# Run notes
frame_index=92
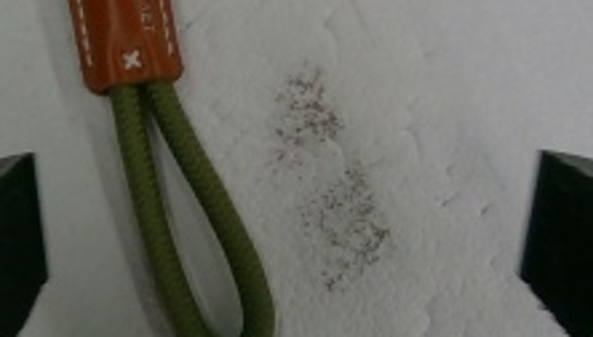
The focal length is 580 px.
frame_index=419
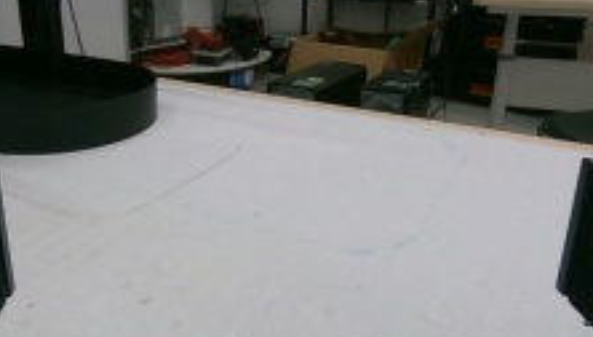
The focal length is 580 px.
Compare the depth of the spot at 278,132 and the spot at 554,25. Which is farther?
spot at 554,25
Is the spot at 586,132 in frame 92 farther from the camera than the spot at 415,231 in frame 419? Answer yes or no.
no
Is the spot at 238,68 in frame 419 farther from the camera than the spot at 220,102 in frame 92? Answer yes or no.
yes
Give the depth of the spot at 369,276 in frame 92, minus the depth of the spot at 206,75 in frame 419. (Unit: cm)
-277.1
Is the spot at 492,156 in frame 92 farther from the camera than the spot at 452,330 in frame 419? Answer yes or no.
no
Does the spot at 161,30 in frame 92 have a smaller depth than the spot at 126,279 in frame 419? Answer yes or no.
yes
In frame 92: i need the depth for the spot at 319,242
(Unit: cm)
14.2
